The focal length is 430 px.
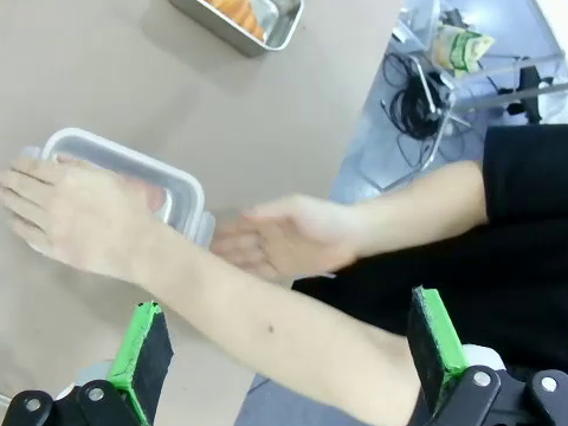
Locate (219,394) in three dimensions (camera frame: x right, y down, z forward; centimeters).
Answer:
(-8.8, 25.0, 55.4)

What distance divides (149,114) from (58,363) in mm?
323

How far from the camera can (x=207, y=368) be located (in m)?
0.547

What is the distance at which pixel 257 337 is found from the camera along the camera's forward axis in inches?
14.34

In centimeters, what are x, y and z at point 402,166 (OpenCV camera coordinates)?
(60.3, -23.6, 212.6)

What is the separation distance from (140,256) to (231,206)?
240 millimetres

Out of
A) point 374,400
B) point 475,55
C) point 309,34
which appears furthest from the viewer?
point 475,55

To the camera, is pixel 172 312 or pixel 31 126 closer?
pixel 31 126

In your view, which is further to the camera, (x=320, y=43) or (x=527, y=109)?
(x=527, y=109)

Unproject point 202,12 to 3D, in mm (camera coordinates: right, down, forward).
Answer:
(-106, -262, 516)

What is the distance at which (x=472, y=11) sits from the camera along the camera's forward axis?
2.472 m

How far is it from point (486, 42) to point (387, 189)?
3.346 ft

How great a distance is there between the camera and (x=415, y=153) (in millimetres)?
2191

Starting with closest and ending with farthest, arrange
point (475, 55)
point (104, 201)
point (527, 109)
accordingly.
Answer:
1. point (104, 201)
2. point (475, 55)
3. point (527, 109)

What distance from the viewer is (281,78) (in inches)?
24.81

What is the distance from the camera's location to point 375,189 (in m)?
2.008

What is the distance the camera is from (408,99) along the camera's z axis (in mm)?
2172

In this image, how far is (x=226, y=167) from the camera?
0.573 m

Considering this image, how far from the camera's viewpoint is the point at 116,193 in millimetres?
343

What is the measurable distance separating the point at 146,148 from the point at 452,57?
1.941 m

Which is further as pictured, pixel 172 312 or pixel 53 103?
pixel 172 312

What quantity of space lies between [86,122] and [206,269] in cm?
25.2

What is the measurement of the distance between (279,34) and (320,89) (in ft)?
0.395
